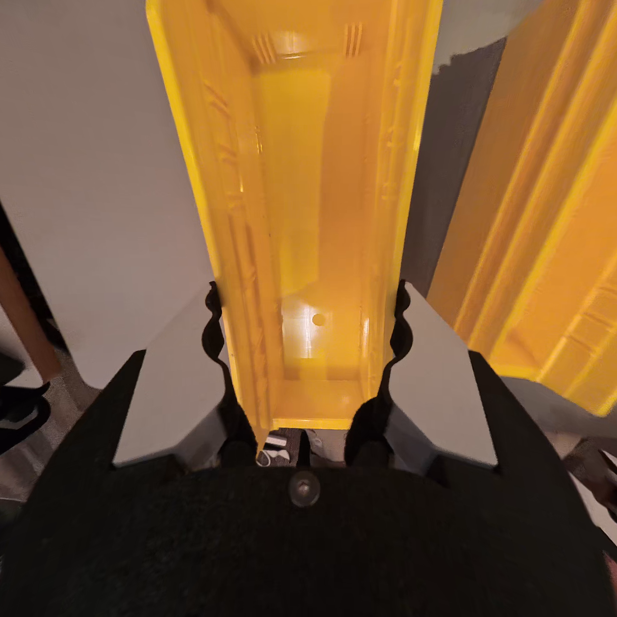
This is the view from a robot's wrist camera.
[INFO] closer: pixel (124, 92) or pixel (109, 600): pixel (109, 600)
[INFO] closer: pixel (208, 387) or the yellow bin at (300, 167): pixel (208, 387)
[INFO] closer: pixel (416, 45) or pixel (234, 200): pixel (416, 45)
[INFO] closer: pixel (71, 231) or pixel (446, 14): pixel (446, 14)
